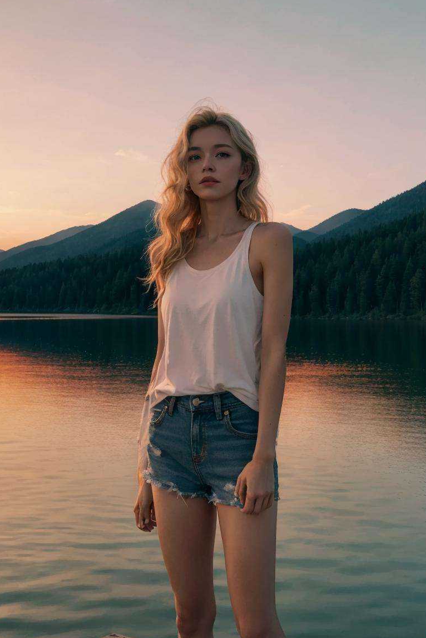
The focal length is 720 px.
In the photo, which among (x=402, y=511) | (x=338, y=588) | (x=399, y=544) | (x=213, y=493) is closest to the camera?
(x=213, y=493)

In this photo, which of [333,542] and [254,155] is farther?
[333,542]

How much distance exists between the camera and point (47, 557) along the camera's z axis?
805 centimetres

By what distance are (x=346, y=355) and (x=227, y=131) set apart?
39.0 m

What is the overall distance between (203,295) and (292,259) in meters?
0.42

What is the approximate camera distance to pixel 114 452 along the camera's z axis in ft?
47.4

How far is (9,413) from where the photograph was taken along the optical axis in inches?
771

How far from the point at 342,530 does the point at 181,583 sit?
6309 millimetres

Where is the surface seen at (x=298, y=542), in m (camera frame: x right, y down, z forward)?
(1.03, 2.69, 8.69)

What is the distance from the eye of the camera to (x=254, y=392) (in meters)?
3.09

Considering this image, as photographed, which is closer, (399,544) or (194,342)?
(194,342)

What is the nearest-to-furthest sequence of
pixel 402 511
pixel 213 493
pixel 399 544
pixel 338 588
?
pixel 213 493
pixel 338 588
pixel 399 544
pixel 402 511

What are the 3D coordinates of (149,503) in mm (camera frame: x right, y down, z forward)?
(-310, 911, 3561)

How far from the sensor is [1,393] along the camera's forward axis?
23.9 m

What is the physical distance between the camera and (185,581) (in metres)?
3.23

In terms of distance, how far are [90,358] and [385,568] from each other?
104 ft

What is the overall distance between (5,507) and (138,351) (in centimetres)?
3359

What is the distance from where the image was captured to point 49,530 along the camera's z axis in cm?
907

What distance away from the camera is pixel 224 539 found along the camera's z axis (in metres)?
3.02

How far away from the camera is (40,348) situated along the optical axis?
47.5m

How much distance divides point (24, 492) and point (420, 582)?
625 cm

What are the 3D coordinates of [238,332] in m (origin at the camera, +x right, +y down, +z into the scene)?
(0.11, 0.06, 3.11)
